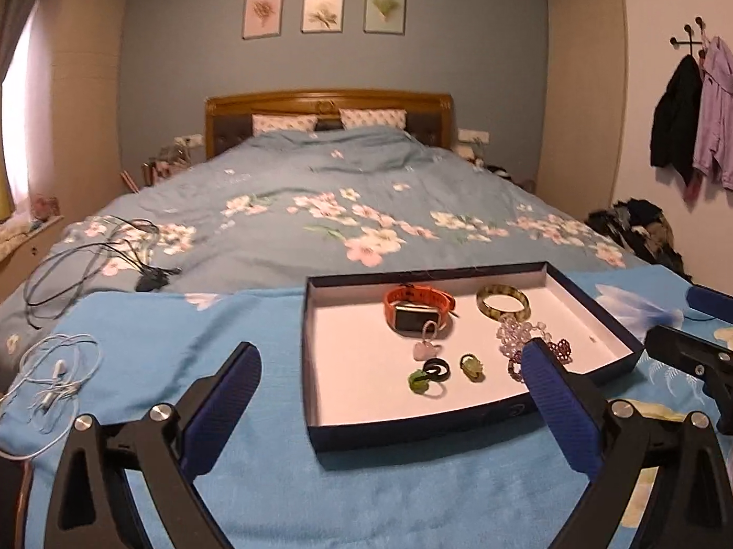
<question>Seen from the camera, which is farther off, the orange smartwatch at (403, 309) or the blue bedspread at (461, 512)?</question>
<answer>Of the orange smartwatch at (403, 309) and the blue bedspread at (461, 512), the one with the larger depth is the orange smartwatch.</answer>
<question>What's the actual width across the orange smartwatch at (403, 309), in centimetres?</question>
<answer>To fit around the orange smartwatch at (403, 309), the fingers should spread 6.2 centimetres.</answer>
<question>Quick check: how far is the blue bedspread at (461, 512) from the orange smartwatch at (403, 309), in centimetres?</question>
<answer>The orange smartwatch at (403, 309) lies at a distance from the blue bedspread at (461, 512) of about 18.6 centimetres.</answer>
